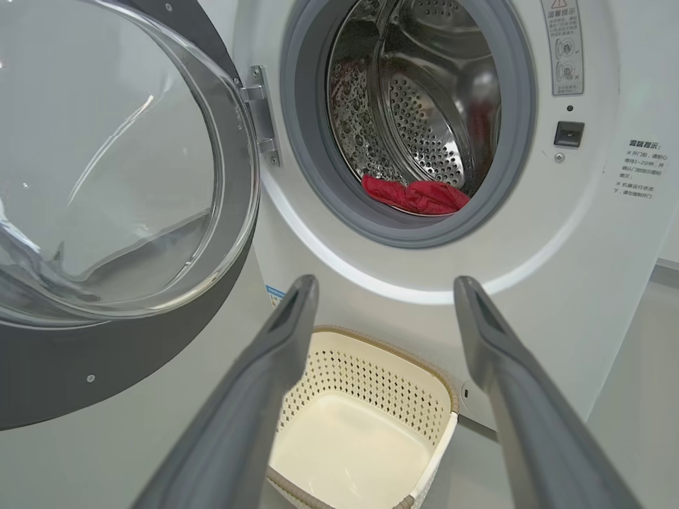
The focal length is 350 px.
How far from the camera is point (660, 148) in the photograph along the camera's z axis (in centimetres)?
22.9

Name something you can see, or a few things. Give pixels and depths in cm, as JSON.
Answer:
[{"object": "drum", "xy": [428, 106], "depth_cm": 68.6}]

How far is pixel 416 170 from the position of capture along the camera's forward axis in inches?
29.88

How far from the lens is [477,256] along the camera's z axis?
38.5cm

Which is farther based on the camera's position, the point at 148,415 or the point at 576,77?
the point at 148,415

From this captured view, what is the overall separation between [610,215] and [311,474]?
48.2 cm

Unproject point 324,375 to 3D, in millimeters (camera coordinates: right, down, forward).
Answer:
(-24, 200, 584)

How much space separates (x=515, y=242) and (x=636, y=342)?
511 mm

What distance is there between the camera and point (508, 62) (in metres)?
0.275

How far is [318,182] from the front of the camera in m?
0.486

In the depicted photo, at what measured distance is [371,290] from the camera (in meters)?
0.497

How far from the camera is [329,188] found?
48.4 centimetres

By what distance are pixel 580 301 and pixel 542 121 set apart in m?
0.175

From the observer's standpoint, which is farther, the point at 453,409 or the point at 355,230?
the point at 355,230

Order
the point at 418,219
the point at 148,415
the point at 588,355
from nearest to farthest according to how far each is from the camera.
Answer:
the point at 588,355, the point at 418,219, the point at 148,415

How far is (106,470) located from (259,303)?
15.81 inches

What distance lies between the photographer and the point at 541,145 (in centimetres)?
29.3

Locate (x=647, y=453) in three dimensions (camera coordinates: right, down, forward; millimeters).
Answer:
(443, 289, 452)
